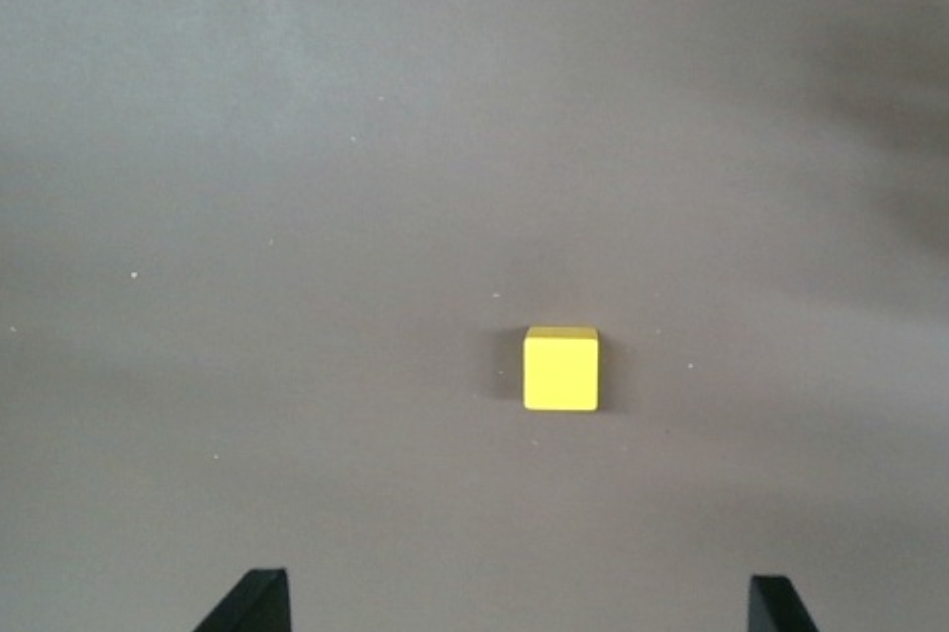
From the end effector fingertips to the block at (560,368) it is 14 inches.
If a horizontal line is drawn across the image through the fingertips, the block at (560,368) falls above it.
